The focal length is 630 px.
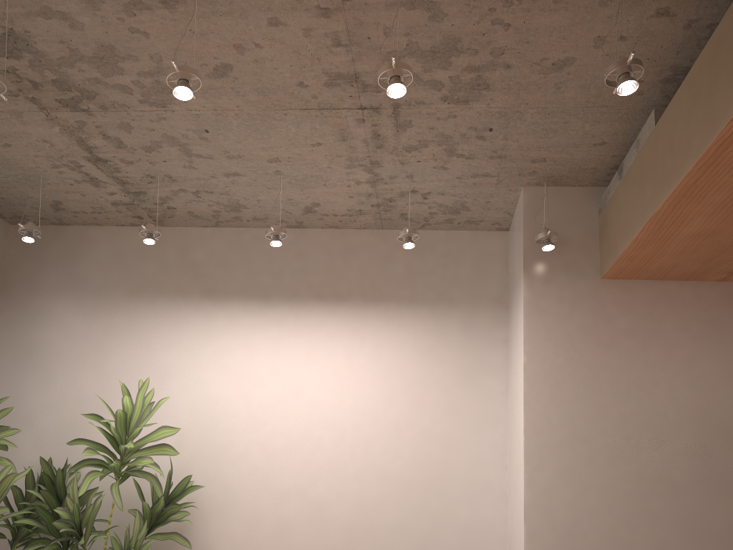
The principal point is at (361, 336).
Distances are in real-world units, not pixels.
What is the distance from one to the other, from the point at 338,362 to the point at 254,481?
103 centimetres

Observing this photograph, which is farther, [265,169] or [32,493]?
[32,493]

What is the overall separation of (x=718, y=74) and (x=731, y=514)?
7.67 ft

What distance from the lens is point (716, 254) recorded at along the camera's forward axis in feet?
10.9

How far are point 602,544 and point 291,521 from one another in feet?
6.60

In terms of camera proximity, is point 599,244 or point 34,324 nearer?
point 599,244

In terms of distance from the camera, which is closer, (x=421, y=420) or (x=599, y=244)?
(x=599, y=244)

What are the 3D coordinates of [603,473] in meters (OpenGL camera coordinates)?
(1.35, -0.76, -3.54)

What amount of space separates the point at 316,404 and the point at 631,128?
2642 millimetres

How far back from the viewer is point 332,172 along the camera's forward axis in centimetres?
396

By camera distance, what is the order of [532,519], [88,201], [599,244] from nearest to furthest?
[532,519], [599,244], [88,201]

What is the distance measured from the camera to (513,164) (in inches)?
147

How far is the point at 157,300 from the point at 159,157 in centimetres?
130

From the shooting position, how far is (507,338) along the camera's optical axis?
14.7ft

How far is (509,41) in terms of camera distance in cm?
272

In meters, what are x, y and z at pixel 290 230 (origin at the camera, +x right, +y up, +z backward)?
(-0.55, 0.81, -4.86)

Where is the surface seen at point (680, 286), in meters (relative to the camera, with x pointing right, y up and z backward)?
(1.89, 0.29, -3.74)

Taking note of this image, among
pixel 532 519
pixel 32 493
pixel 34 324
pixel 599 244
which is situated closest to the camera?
pixel 532 519

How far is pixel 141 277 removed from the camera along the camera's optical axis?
16.1ft

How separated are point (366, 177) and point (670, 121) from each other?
1.82 meters

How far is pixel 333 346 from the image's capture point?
4.61 metres

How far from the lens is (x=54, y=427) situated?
4.68 meters

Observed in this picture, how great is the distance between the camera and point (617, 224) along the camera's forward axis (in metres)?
3.48
